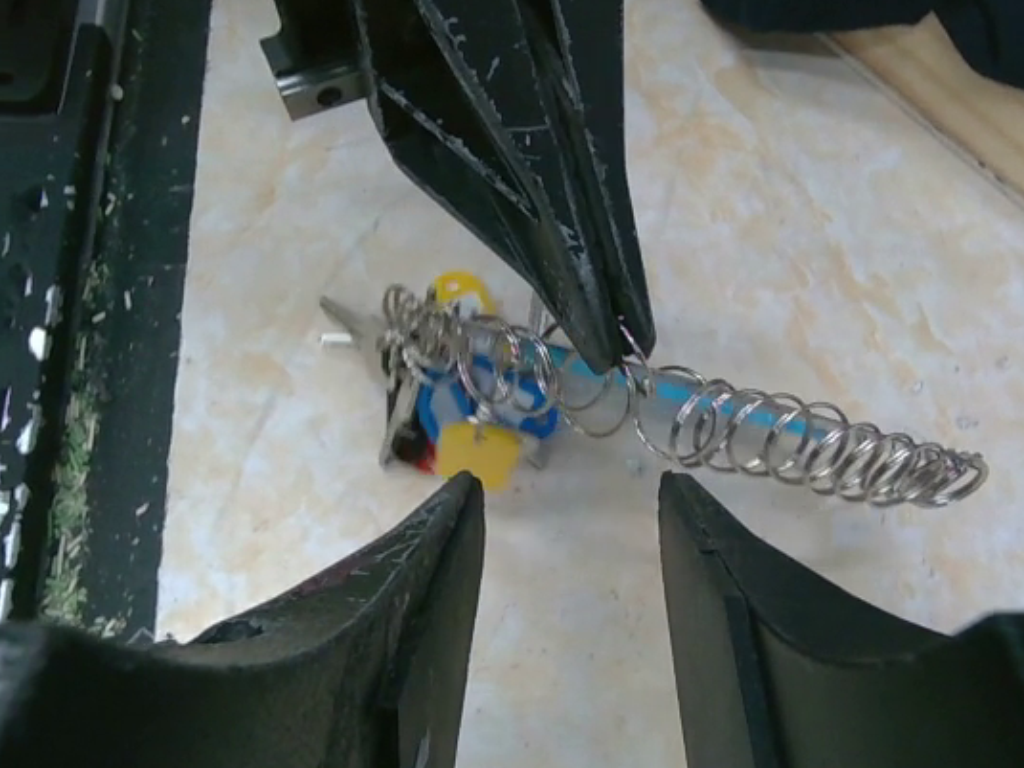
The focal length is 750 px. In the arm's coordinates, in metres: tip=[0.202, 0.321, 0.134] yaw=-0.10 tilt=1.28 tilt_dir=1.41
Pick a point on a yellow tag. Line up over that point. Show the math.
Yellow tag: pixel (487, 451)
Spot straight below the gripper: (511, 583)
Gap right in the picture ≈ -0.014 m
Gap up in the picture ≈ 0.028 m
Picture right, in the arm's axes = (cos(yaw), sin(yaw)) = (cos(-0.10), sin(-0.10)) = (0.995, -0.100)
Picture up, in the arm's axes = (-sin(yaw), cos(yaw)) = (0.100, 0.995)
Move = gap right × picture right + gap up × picture up = -0.014 × (0.995, -0.100) + 0.028 × (0.100, 0.995) = (-0.011, 0.029) m
Goal = tip + move = (0.202, 0.321) + (-0.011, 0.029) = (0.191, 0.350) m
Distance to move = √((-0.011)² + 0.029²) = 0.031 m
Lined up before moving (within 0.02 m)? 0.031 ≥ 0.02, so no
